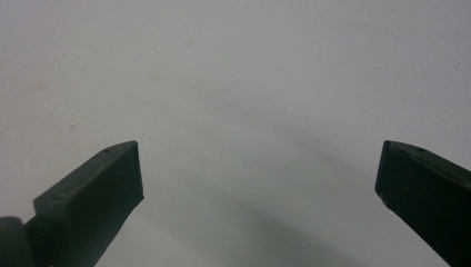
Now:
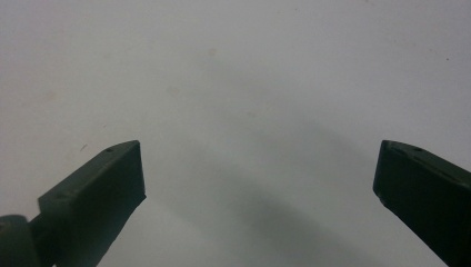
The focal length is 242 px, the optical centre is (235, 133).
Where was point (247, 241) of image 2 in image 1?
[225, 200]
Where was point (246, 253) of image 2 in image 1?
[225, 209]
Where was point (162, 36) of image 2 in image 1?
[145, 33]
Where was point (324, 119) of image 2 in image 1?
[292, 92]
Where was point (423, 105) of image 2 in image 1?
[379, 75]
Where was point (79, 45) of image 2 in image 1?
[71, 45]
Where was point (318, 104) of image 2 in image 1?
[285, 80]
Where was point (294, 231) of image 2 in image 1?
[269, 188]
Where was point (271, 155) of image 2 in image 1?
[245, 124]
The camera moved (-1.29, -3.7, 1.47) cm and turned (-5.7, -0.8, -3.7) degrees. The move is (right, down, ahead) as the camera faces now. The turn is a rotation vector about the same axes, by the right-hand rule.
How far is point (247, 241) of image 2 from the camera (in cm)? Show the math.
Same point in image 1: (225, 200)
Lens distortion: small
Corrected for the turn = (225, 200) rotated by (5.7, 0.8, 3.7) degrees = (225, 174)
Disparity in y = 174 - 241 = -67 px
Pixels from centre = 174 - 133 = 41 px
Depth = (focal length × move down - pixels from centre × move ahead) / disparity = (242 × (-3.7) - 41 × 1.47) / (-67) = (-895.4 - 60.27) / (-67) = -955.67 / (-67) = 14.3 cm
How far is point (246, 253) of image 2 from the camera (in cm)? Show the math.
Same point in image 1: (225, 209)
Lens distortion: small
Corrected for the turn = (225, 209) rotated by (5.7, 0.8, 3.7) degrees = (225, 183)
Disparity in y = 183 - 253 = -70 px
Pixels from centre = 183 - 133 = 50 px
Depth = (focal length × move down - pixels from centre × move ahead) / disparity = (242 × (-3.7) - 50 × 1.47) / (-70) = (-895.4 - 73.5) / (-70) = -968.9 / (-70) = 13.8 cm
